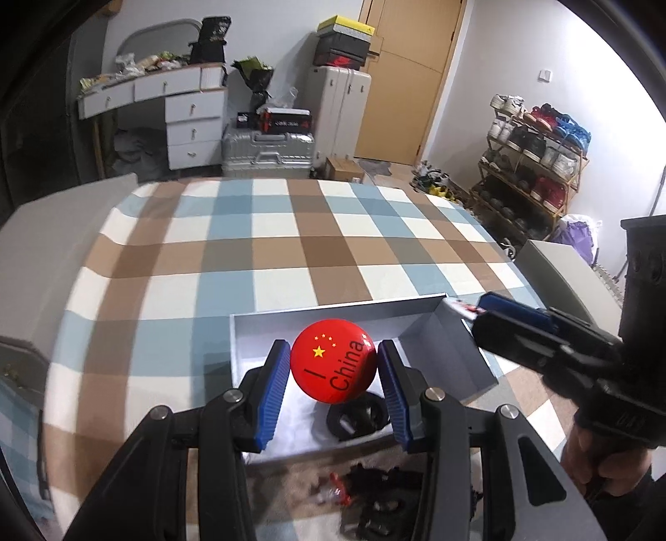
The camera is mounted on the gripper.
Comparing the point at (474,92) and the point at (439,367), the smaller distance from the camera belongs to the point at (439,367).
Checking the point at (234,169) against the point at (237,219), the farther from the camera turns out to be the point at (234,169).
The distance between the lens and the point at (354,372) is 0.114 m.
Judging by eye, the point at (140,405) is 0.149 m from the camera.
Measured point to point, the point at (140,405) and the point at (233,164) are 1.248 m apart.
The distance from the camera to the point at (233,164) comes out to 1.121 m.
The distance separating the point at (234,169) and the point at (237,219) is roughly 0.990 m.
